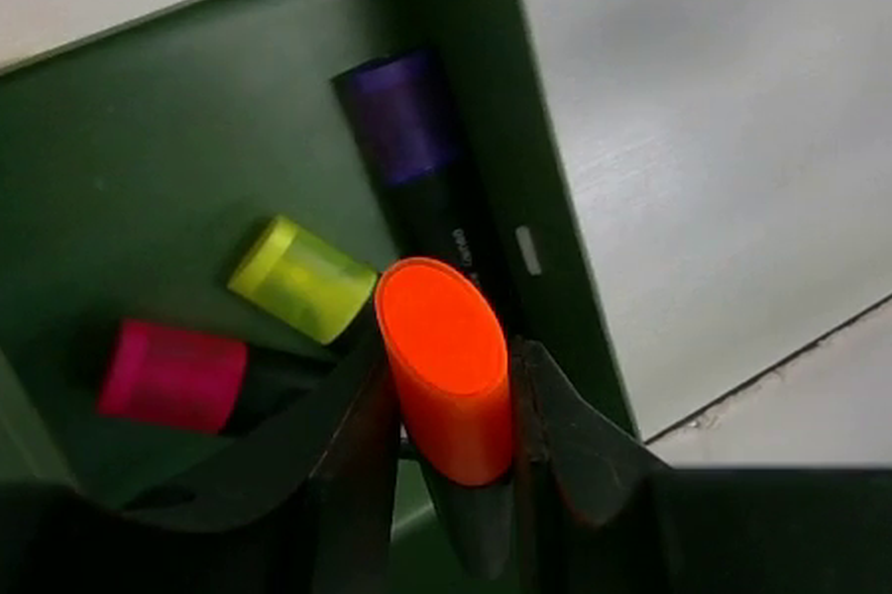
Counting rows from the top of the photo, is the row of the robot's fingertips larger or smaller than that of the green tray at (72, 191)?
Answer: larger
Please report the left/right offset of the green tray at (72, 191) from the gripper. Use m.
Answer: 0.098 m left
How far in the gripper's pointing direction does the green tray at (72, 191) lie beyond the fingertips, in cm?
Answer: around 5.7 cm
